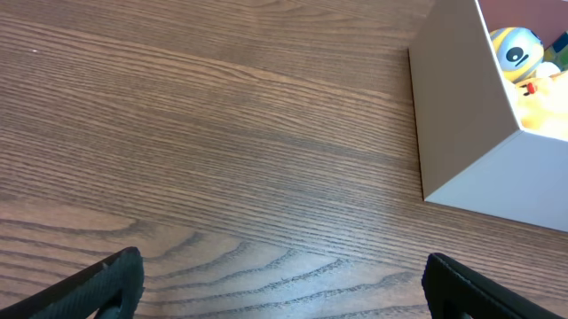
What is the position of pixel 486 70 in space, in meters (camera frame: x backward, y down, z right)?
(-0.173, -0.055, 0.122)

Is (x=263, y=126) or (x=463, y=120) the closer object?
(x=463, y=120)

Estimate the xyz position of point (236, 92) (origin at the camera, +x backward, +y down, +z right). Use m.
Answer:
(-0.253, -0.060, -0.043)

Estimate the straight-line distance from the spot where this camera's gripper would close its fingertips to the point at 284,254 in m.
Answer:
0.10

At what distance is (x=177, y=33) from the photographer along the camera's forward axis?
0.28 meters

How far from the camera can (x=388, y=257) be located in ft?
0.64

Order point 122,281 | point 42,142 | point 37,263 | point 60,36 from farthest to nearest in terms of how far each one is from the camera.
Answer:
point 60,36, point 42,142, point 37,263, point 122,281

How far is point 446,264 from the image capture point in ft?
0.27

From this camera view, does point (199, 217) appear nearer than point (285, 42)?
Yes

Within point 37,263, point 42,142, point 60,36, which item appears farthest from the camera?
point 60,36

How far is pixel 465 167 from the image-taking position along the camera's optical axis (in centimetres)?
17.7

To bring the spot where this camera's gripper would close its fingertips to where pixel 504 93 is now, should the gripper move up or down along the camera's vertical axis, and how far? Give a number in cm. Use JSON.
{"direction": "up", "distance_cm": 7.0}

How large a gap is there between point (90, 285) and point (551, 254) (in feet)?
0.94

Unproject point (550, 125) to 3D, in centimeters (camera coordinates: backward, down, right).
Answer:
(-19.4, -2.4, 18.0)

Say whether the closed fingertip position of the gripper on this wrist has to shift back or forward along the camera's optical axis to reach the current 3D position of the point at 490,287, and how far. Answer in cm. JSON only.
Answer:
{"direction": "back", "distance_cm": 2.7}

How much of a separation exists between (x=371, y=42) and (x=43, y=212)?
0.33 meters

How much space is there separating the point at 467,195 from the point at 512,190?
2.6 centimetres

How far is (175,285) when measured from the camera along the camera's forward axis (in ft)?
0.55

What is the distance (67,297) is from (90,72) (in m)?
0.24

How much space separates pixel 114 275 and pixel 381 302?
15.7 cm

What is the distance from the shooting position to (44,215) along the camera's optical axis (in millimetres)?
178

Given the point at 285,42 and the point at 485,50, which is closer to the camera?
the point at 485,50

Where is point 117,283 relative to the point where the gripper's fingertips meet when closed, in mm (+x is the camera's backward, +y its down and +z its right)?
(14, 1, -47)

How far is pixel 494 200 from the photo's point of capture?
202 mm

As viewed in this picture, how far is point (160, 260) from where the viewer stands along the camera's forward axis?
0.17 meters

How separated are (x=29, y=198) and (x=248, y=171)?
0.463 feet

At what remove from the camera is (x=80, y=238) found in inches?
6.86
